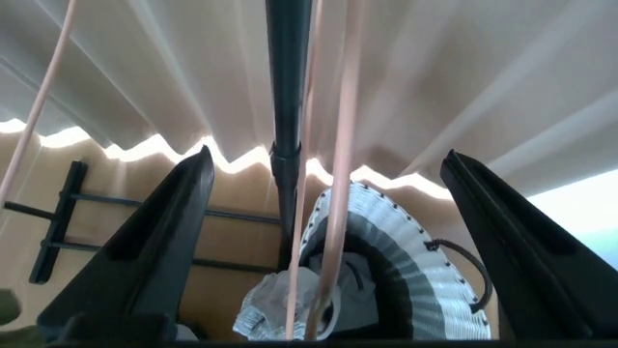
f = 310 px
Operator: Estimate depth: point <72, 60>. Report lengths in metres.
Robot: About 0.628 metres.
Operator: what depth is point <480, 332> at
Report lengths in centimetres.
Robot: About 56.8 centimetres.
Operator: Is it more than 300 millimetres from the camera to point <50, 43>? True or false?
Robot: True.
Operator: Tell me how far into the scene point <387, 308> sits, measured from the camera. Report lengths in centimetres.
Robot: About 89.0 centimetres.
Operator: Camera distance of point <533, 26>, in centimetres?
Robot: About 50.5 centimetres.
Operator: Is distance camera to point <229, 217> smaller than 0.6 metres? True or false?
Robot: False.
